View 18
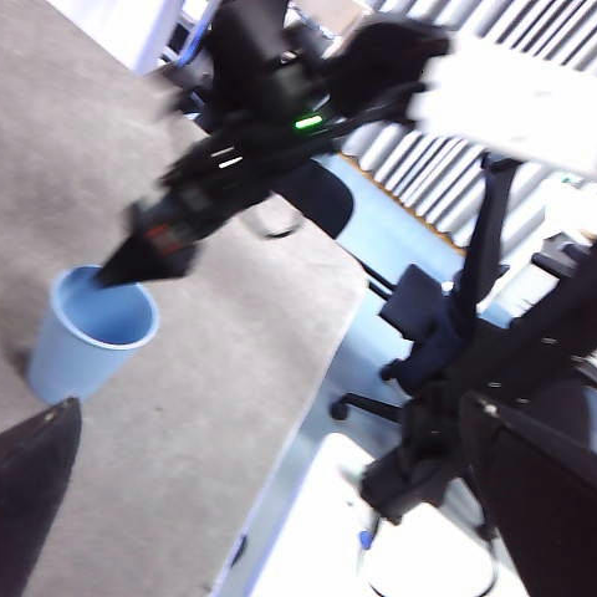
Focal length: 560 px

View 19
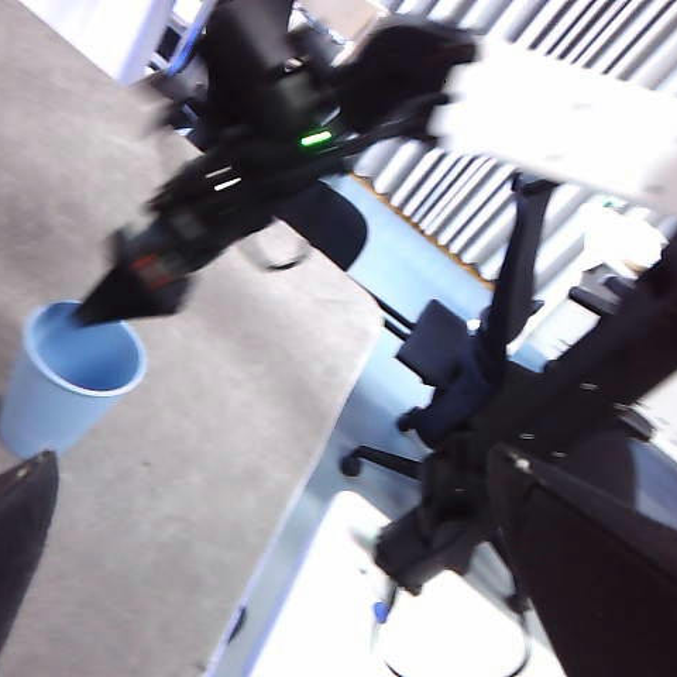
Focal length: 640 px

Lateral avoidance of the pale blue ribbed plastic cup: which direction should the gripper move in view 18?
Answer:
Right
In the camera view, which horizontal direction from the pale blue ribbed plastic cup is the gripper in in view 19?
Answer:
Right
